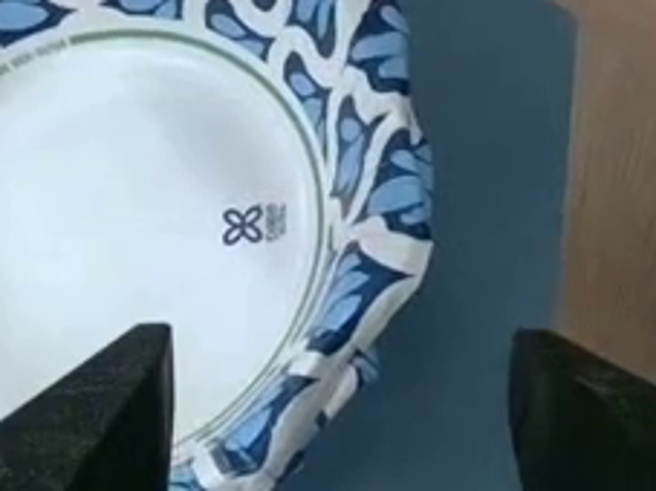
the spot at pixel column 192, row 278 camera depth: 24.6 centimetres
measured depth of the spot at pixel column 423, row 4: 28.6 centimetres
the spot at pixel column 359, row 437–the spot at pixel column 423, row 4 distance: 13.4 centimetres
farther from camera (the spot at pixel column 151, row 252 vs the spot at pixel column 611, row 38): The spot at pixel column 151, row 252
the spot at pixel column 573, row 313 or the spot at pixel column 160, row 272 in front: The spot at pixel column 573, row 313
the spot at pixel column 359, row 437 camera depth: 23.1 centimetres
